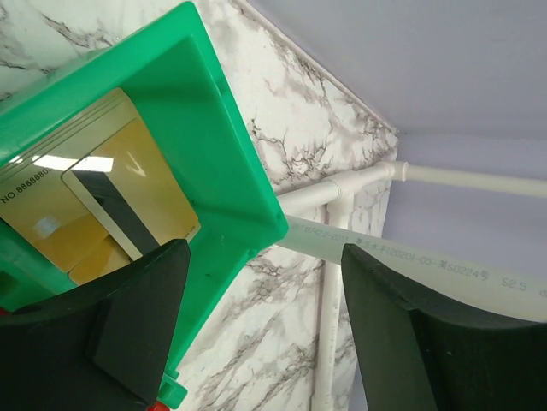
Tell me the distance from the viewpoint to the spot at (x=166, y=206). Tell me briefly.
Roughly 22.6 centimetres from the viewpoint.
Tell me the distance from the viewpoint to the spot at (x=26, y=239). Tell me briefly.
Roughly 15.6 centimetres from the viewpoint.
Tell me the distance from the viewpoint to the spot at (x=442, y=210). Tell me briefly.
Roughly 65.4 centimetres from the viewpoint.
Tell me the distance from the viewpoint to the spot at (x=416, y=336). Tell me briefly.
Roughly 7.0 centimetres from the viewpoint.
